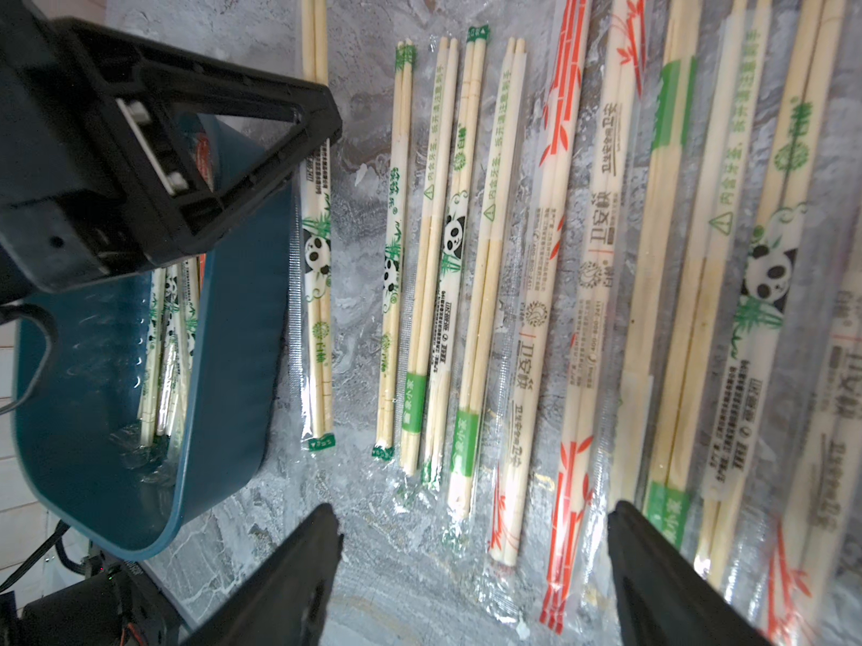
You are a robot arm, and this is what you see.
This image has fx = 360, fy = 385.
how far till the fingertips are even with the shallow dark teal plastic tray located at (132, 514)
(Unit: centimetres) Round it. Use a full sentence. The remaining forward travel before the fingers are even with the shallow dark teal plastic tray located at (132, 514) is 9 centimetres.
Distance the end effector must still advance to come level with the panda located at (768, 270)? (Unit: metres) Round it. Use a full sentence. The gripper's remaining advance to be level with the panda located at (768, 270) is 0.04 metres.
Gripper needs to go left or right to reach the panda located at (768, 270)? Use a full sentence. To line up with the panda located at (768, 270), the gripper must shift right.
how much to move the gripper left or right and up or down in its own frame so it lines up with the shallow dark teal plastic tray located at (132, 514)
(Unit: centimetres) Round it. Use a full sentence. To line the gripper up with the shallow dark teal plastic tray located at (132, 514) in its own frame, it should move 22 centimetres to the left and 12 centimetres down.
